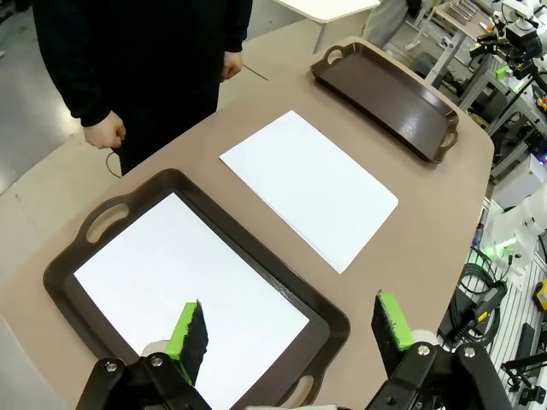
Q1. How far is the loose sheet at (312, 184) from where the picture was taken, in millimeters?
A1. 565 millimeters

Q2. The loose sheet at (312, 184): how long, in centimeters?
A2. 29.8 centimeters

